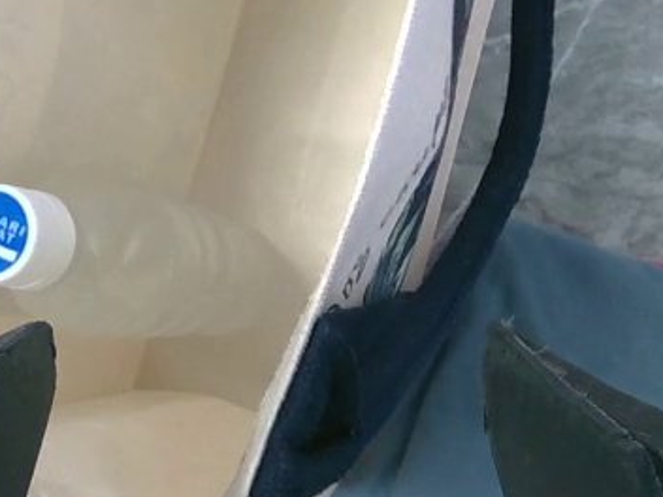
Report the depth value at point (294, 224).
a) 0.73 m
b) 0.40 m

b)

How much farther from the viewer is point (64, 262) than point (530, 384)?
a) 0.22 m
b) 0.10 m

b)

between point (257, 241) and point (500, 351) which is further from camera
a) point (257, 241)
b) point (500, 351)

a)

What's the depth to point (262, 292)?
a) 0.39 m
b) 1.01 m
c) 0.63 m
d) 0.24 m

a)

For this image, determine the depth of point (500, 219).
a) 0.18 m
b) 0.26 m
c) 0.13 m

b)

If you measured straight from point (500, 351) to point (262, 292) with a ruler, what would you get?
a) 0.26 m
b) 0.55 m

a)

